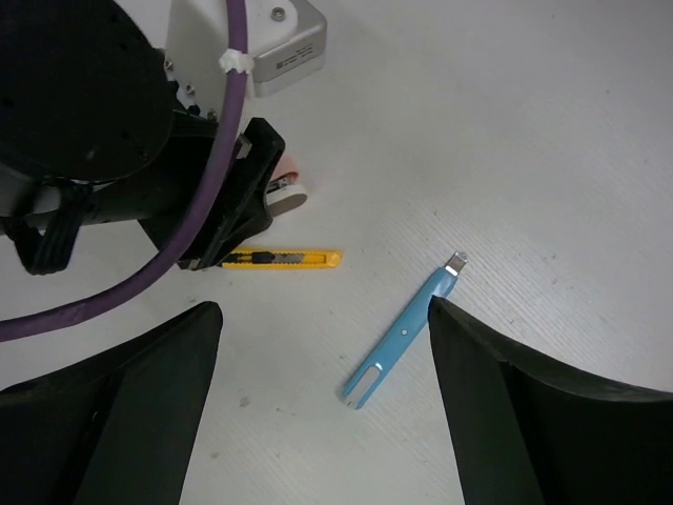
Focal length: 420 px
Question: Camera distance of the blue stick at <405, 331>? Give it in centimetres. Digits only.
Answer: 30.7

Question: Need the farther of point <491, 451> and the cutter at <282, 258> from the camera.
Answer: cutter at <282, 258>

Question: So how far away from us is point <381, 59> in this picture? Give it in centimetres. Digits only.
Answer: 33.9

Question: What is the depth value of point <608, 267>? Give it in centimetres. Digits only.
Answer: 30.9

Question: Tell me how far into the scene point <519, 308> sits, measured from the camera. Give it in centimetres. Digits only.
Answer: 31.1

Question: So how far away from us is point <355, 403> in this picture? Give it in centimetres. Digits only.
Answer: 30.1

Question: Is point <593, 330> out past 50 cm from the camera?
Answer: No.

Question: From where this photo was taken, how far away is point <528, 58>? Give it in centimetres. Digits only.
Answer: 33.0

